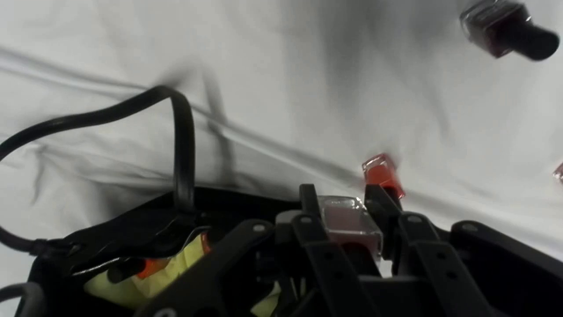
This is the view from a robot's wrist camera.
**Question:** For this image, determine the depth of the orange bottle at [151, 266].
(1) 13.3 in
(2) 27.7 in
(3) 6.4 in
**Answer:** (1) 13.3 in

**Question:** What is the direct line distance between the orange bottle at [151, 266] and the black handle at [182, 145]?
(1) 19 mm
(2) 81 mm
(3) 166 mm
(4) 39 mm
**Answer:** (3) 166 mm

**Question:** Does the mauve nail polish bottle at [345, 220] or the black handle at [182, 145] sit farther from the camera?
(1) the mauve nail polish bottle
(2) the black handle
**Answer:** (2) the black handle

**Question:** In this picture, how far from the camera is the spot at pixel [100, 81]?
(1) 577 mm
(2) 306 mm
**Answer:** (2) 306 mm

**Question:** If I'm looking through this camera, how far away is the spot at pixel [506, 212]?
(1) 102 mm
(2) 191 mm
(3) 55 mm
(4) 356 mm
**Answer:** (4) 356 mm

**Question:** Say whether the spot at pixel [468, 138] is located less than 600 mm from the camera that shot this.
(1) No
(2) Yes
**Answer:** (2) Yes

